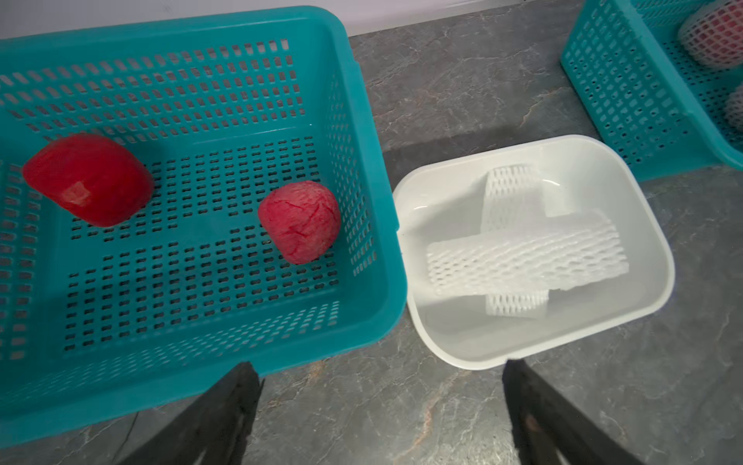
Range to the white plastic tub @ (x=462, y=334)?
26.3cm.
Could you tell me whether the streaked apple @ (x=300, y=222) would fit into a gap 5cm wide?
Nope.
